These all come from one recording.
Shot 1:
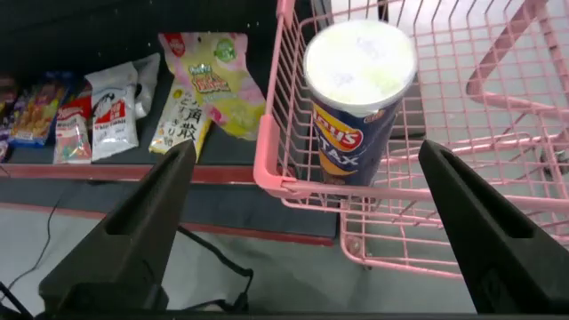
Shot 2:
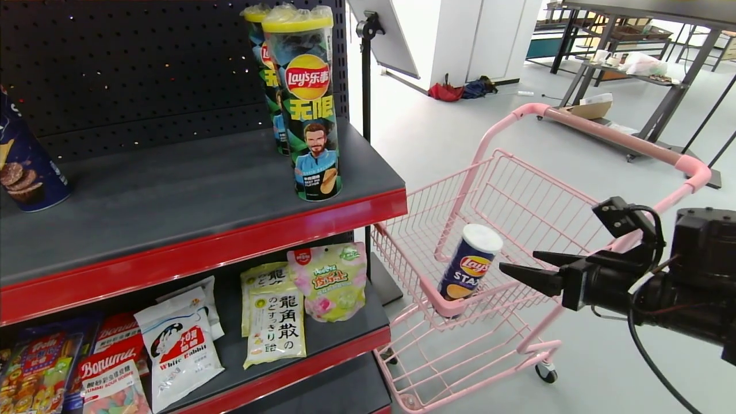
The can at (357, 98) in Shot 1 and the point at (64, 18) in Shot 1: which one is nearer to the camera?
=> the can at (357, 98) in Shot 1
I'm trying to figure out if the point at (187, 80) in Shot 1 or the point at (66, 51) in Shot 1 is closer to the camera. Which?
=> the point at (187, 80) in Shot 1
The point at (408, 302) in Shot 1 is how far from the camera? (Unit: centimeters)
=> 80.8 centimetres
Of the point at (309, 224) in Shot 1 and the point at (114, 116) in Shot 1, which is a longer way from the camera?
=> the point at (309, 224) in Shot 1
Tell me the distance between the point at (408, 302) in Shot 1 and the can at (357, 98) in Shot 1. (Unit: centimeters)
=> 82.8 centimetres
